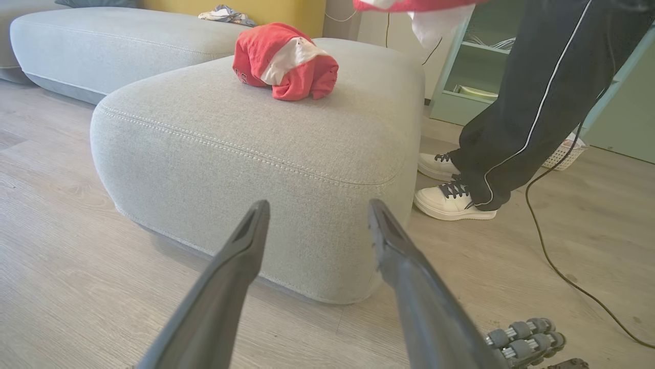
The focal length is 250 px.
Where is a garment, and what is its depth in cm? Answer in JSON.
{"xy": [581, 35], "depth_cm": 43.1}
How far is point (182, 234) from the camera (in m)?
0.45
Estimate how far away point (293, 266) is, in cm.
38.0
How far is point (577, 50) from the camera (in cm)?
44.6
